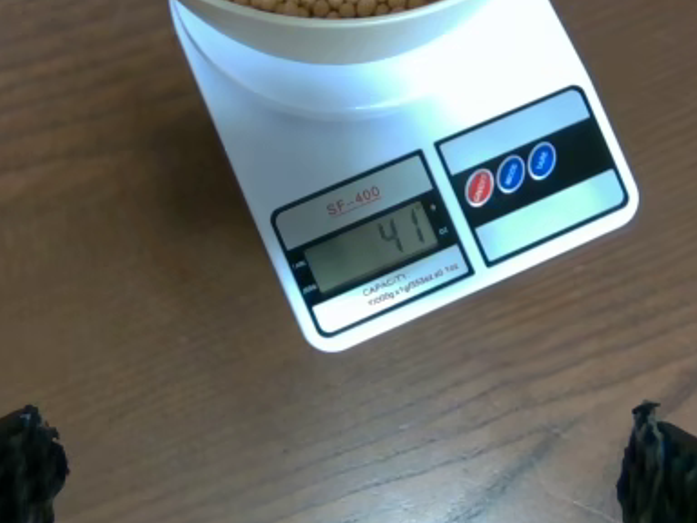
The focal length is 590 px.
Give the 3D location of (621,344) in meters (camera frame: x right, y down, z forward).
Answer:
(0.118, 0.036, 0.255)

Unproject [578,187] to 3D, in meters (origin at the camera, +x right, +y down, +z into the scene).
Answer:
(0.096, -0.031, 0.245)

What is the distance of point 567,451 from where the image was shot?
0.820 feet

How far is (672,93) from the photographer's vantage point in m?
0.270

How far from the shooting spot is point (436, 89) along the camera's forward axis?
0.799 ft

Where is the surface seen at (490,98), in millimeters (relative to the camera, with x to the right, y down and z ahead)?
(60, -68, 245)

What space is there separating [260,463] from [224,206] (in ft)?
0.363

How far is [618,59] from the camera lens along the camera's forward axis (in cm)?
27.2

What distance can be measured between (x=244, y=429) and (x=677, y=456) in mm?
194

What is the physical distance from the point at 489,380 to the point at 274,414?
0.092m

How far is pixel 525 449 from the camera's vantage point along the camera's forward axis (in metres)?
0.250

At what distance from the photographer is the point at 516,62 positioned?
24.6 centimetres

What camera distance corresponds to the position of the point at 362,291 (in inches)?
9.43

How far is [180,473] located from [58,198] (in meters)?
0.129

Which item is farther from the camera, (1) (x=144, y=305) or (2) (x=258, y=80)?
(1) (x=144, y=305)

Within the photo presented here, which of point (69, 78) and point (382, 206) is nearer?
point (382, 206)

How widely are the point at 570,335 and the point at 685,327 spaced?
5.0cm

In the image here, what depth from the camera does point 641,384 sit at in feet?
0.831

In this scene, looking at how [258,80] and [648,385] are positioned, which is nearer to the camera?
[258,80]

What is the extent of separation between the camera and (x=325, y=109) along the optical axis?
233 mm

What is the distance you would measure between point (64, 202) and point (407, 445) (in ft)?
0.596
